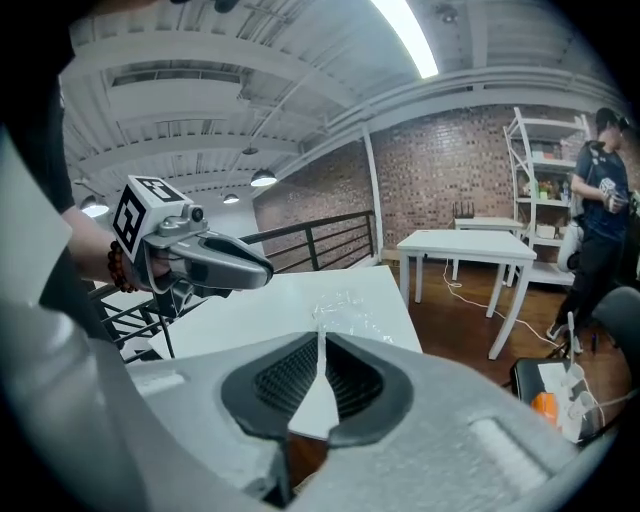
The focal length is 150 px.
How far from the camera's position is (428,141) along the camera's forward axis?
1604 mm

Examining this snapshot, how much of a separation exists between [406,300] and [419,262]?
51.9cm

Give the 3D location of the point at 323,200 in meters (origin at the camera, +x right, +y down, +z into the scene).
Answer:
(0.040, -1.342, 3.362)

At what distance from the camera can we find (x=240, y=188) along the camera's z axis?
5332 mm

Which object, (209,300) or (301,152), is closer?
(209,300)

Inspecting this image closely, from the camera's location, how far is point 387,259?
2.420 metres

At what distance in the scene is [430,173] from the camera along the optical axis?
1.770 m

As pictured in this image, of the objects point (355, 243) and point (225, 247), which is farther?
point (355, 243)

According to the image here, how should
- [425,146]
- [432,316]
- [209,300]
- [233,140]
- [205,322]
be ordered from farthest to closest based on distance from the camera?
[233,140] → [425,146] → [432,316] → [209,300] → [205,322]

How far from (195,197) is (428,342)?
6809mm

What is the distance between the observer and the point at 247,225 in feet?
18.961

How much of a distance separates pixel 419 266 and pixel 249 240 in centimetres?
152.9

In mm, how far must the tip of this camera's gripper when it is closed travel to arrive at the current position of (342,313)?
292

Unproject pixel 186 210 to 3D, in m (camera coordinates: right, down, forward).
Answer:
(-0.160, -0.057, 0.140)

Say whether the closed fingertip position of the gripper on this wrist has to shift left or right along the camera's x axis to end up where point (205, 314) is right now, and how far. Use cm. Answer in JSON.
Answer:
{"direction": "left", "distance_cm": 42.3}

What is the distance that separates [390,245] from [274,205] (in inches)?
154.67

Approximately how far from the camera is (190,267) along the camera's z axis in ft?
0.369

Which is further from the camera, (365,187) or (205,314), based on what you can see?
(365,187)

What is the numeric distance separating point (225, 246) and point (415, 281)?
211.0cm

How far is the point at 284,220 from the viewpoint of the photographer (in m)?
4.679

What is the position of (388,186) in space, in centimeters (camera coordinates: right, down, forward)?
(111.4, -120.8, 227.9)

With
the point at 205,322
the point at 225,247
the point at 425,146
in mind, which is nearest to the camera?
the point at 225,247

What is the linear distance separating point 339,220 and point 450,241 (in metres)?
1.432

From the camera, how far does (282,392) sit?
0.073m

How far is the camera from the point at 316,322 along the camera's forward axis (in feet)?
1.184

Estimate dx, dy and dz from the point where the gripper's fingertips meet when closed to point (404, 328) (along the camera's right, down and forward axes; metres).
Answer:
(0.181, 0.094, 0.174)

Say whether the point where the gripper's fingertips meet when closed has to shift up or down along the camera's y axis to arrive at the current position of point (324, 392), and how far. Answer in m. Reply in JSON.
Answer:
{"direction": "down", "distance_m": 0.160}
